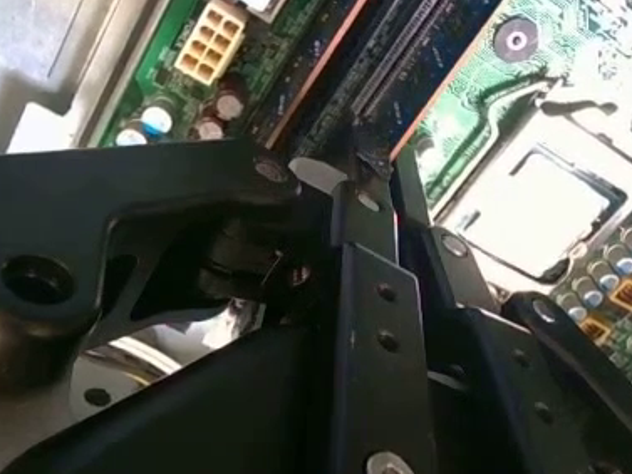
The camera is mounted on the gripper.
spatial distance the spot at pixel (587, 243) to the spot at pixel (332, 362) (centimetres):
15
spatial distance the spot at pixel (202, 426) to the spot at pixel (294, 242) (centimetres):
5
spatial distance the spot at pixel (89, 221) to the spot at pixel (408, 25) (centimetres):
10
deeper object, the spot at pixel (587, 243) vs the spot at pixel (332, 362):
spot at pixel (587, 243)
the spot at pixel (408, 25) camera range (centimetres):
16
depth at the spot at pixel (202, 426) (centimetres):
7
